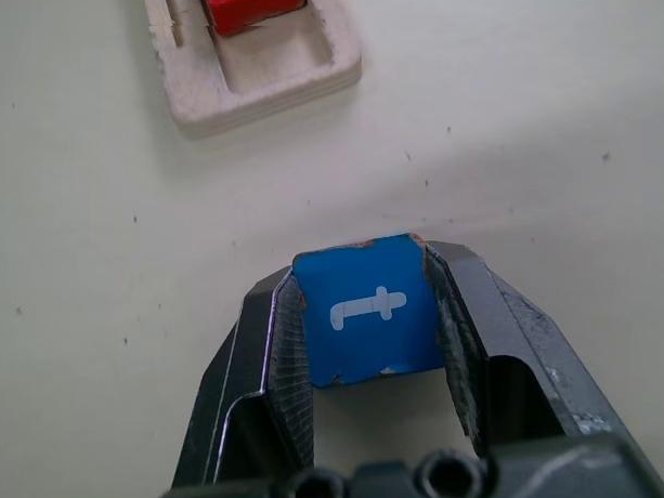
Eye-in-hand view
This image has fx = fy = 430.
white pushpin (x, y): no white pushpin visible
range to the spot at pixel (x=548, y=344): 2.5 inches
